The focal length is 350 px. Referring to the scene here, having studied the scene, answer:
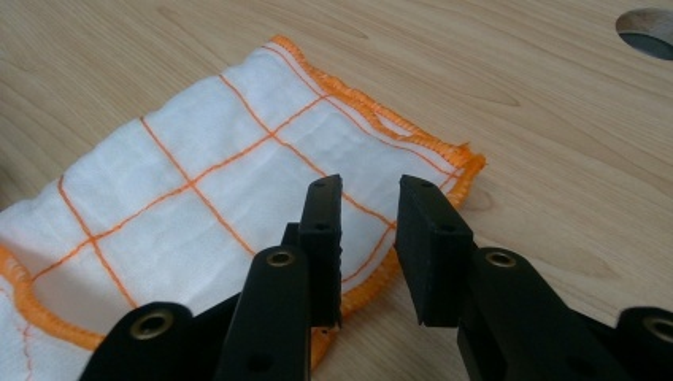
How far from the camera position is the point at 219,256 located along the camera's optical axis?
0.139m

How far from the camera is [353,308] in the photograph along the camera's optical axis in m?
0.129

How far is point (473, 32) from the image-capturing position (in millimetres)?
214

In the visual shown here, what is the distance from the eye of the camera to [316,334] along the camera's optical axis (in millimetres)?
128

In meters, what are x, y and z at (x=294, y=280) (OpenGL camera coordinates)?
(-0.008, -0.017, -0.066)

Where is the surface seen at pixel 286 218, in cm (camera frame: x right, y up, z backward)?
(-2.1, -1.2, -14.5)

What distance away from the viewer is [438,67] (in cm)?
19.9

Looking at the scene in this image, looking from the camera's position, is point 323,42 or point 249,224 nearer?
point 249,224

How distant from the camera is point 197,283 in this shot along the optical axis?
133mm

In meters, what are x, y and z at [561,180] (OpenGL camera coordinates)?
(0.103, 0.005, -0.157)

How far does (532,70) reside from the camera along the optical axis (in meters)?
0.194

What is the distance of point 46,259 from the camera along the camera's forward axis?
0.445ft

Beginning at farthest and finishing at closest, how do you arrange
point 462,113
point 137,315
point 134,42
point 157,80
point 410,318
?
point 134,42 → point 157,80 → point 462,113 → point 410,318 → point 137,315

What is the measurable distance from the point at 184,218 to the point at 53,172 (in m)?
0.088

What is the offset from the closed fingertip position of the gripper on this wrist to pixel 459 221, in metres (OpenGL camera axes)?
(0.018, 0.000, 0.036)

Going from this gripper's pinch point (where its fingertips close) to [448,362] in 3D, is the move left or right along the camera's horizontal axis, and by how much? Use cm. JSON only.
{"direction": "right", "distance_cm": 3.1}

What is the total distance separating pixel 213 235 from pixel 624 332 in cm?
13.2

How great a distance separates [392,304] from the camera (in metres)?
0.133

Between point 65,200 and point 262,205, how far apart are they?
0.084 metres

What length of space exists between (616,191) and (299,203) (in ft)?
0.463

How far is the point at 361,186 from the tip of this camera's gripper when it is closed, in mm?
42

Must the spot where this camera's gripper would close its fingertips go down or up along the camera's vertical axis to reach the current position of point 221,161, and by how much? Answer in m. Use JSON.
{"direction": "up", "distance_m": 0.020}

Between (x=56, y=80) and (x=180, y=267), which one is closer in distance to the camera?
(x=180, y=267)

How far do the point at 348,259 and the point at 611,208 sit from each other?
116 millimetres

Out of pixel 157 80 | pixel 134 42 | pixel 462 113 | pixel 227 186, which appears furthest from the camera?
pixel 134 42

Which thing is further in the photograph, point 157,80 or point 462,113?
point 157,80

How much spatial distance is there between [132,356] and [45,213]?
128mm
